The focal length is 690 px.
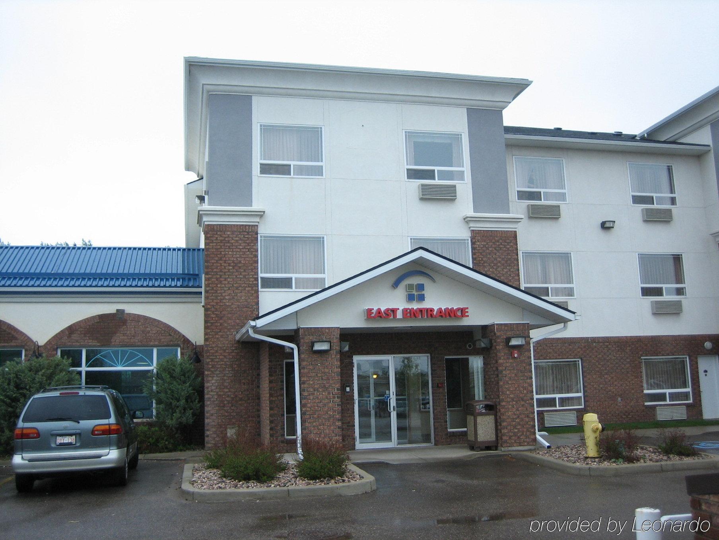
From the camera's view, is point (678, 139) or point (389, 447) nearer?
point (389, 447)

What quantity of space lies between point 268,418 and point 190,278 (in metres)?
5.62

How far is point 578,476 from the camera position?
39.8 ft

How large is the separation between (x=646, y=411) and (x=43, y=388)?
57.0ft

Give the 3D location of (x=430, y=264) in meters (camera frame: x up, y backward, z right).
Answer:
(0.12, -15.05, 1.55)

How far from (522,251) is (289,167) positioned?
25.7 ft

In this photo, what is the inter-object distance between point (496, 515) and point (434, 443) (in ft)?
26.0

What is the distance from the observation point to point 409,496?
1070 cm

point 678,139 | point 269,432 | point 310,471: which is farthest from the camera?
point 678,139

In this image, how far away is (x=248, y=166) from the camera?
18078mm

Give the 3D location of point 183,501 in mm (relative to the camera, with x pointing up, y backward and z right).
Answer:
(-3565, -10555, -2714)

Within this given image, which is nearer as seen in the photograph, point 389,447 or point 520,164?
point 389,447

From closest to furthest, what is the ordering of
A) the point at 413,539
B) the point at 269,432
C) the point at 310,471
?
the point at 413,539, the point at 310,471, the point at 269,432

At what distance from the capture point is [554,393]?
2102 centimetres

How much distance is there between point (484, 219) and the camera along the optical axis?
62.2 ft

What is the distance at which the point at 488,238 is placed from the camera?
19.0 metres

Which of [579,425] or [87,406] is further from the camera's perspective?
[579,425]

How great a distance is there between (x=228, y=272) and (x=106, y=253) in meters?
5.81

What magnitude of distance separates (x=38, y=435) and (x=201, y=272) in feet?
31.9

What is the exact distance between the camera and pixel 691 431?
19.6m

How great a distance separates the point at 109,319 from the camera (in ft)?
61.7

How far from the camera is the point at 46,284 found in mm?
18703

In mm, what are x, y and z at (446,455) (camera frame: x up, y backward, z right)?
(-4095, -15172, 1931)
